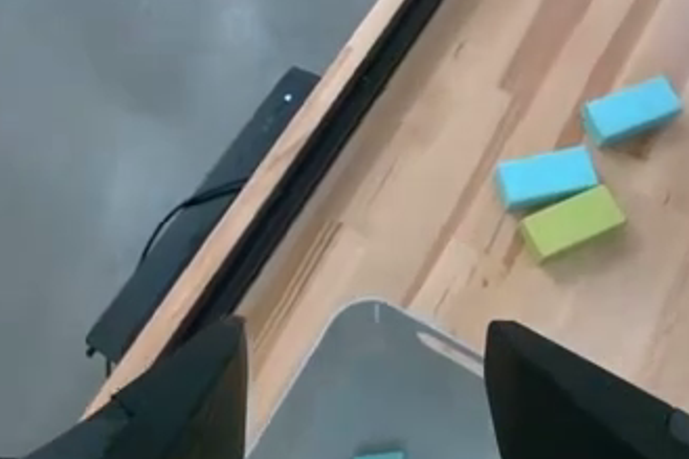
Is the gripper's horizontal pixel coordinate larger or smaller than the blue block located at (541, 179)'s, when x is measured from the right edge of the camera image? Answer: larger
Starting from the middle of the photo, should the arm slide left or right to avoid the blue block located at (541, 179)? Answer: left
